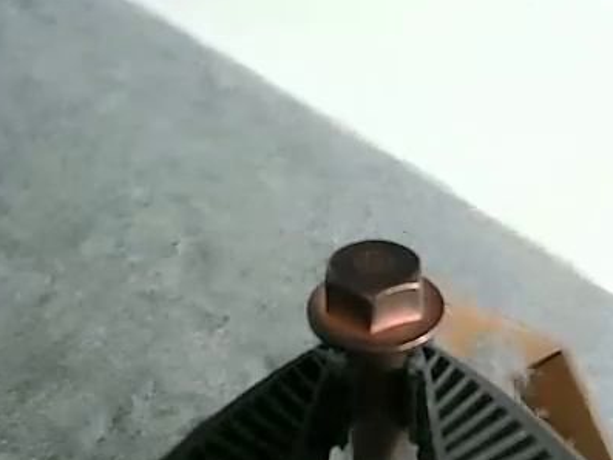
Let me check the distance from the spot at 238,380 to the cardboard box at 541,378. Use cm.
Answer:
23.1 cm
Let me check the distance from the bolt at 375,295 to the spot at 244,243. Use cm.
Answer:
25.8 cm
Let me check the distance from the spot at 37,449 to the spot at 84,145. Use cm.
Answer:
15.5 cm
Let me check the distance from the spot at 536,297 to the spot at 335,144. Use cm.
Answer:
21.8 cm
How much distance separates the camera from the spot at 244,243 (cm)?
Answer:
37.0 cm
From the camera, how far is the bolt at 375,295 (cm)?
Answer:
11.5 cm
Please tell me the depth of the cardboard box at 541,378 as seen from the camera. Use cm.
Answer:
44.4 cm
Would you say the spot at 37,449 or the spot at 335,144 is farther from the camera?
Answer:
The spot at 335,144
